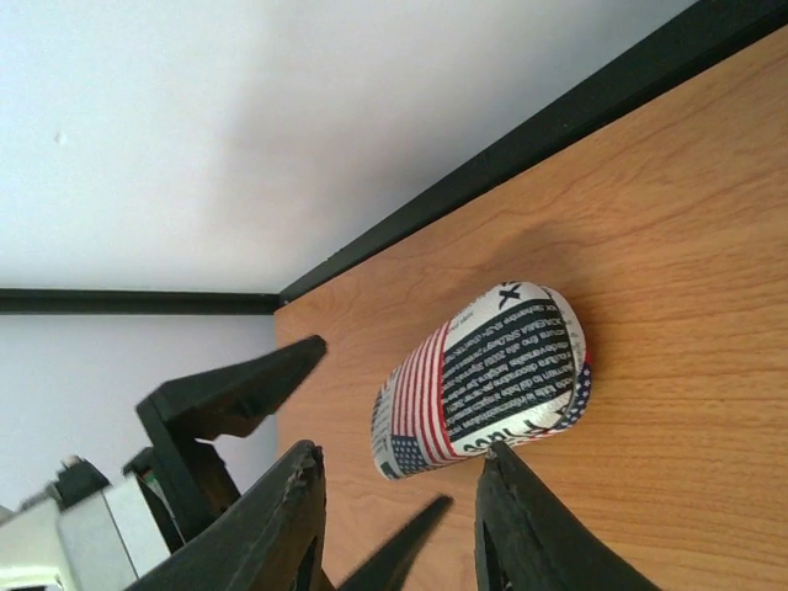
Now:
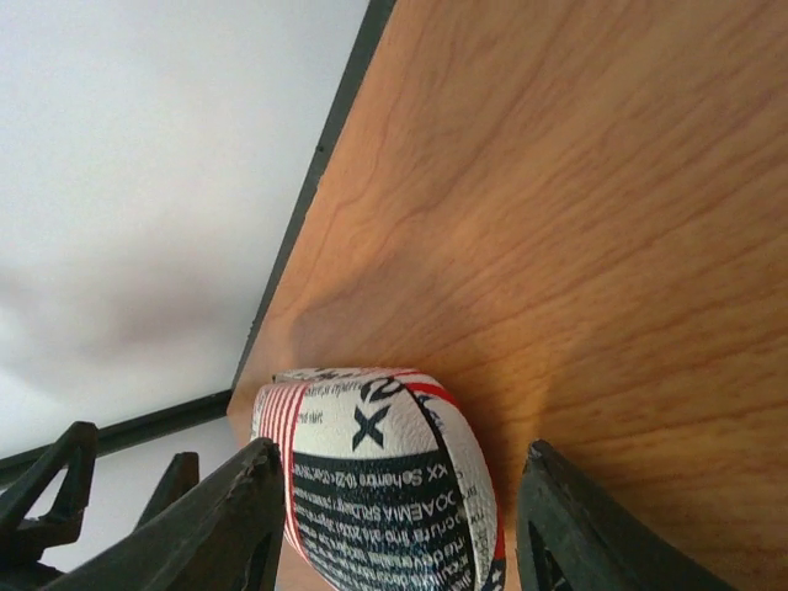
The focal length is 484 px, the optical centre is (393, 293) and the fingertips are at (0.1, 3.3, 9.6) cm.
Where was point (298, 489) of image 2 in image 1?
[451, 368]
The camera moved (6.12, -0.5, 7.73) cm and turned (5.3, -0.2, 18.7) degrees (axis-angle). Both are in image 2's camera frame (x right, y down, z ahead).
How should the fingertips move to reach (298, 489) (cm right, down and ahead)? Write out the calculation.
Same point in image 1: (451, 368)
Lens distortion: small
With the camera's turn undone = (451, 368) rotated by (-5.3, 0.2, -18.7) degrees = (482, 390)
Shift in x = 482 - 298 = 184 px
Pixels from centre = 482 - 393 = 89 px
Depth = (focal length * move right - pixels from centre * move ahead) / shift = (484 * 6.12 - 89 * 7.73) / 184 = (2962.08 - 687.97) / 184 = 2274.11 / 184 = 12.4 cm
Right of the camera = (x - centre x) * depth / focal length = (298 - 393) * 12.4 / 484 = -2.4 cm
Down from the camera = (y - centre y) * depth / focal length = (489 - 293) * 12.4 / 484 = 5.0 cm
From the fingertips = (right, down, depth) - fingertips = (-2.4, 5.0, 12.4) - (0.1, 3.3, 9.6) = (-2.5, 1.7, 2.8) cm
Would the fingertips close on that exact spot? no
